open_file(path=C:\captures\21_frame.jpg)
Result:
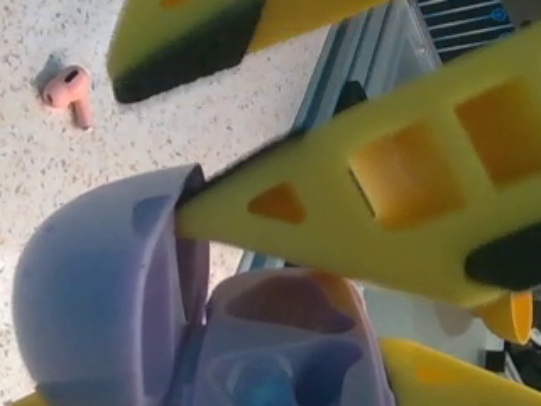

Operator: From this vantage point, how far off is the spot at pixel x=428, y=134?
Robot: roughly 7.0 cm
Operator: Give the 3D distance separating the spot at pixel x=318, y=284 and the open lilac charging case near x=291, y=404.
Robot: roughly 2.1 cm
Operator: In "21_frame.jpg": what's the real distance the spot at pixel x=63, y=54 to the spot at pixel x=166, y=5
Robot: roughly 25.9 cm
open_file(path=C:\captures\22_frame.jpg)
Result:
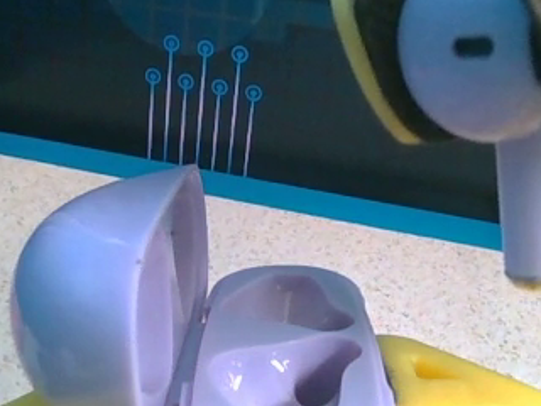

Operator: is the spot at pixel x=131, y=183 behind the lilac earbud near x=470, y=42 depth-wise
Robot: yes
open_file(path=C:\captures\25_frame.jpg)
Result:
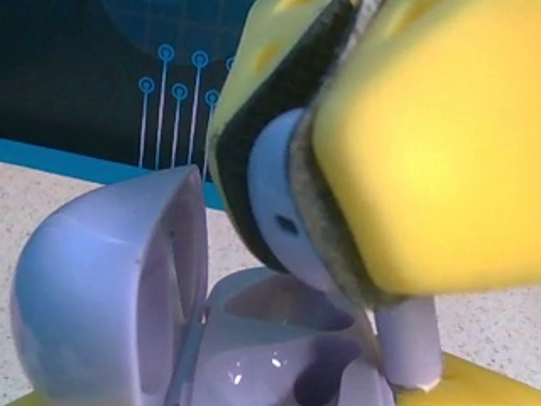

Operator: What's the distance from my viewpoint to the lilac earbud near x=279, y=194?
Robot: roughly 5.4 cm
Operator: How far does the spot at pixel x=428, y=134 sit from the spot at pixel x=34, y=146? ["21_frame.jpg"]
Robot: roughly 26.0 cm
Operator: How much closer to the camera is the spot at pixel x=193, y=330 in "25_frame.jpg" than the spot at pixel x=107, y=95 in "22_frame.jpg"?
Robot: 63.8 cm
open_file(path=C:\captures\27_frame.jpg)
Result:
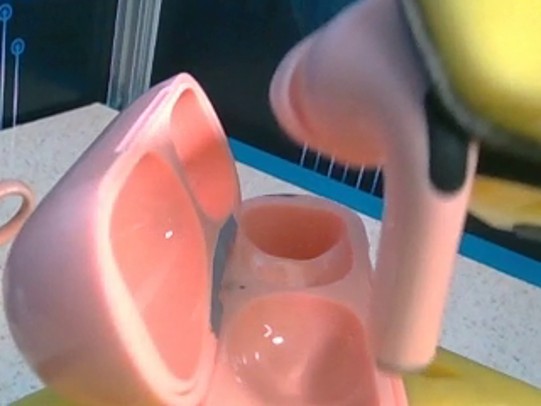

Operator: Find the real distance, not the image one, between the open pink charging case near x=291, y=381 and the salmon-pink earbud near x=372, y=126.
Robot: roughly 2.9 cm
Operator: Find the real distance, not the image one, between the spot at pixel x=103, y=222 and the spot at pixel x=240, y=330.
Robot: roughly 2.5 cm
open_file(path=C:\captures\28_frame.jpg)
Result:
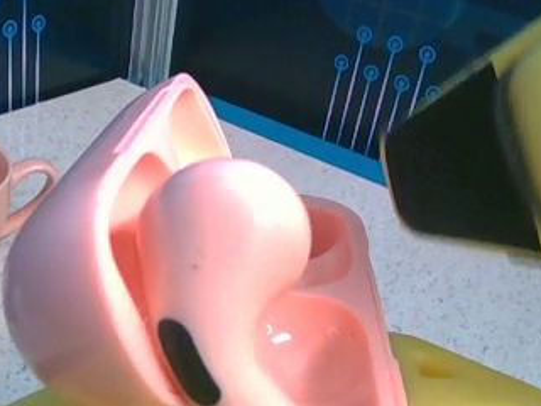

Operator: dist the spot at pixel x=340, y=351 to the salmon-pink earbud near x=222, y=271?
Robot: roughly 2.6 cm
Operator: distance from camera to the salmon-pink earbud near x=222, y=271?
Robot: roughly 5.1 cm
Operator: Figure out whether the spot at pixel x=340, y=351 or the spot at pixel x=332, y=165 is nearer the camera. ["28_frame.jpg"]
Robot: the spot at pixel x=340, y=351
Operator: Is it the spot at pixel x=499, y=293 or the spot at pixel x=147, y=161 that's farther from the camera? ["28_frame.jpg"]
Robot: the spot at pixel x=499, y=293
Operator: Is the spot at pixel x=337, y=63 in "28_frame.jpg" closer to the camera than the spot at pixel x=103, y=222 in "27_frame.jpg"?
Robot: no
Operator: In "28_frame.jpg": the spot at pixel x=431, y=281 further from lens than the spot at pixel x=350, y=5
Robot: no
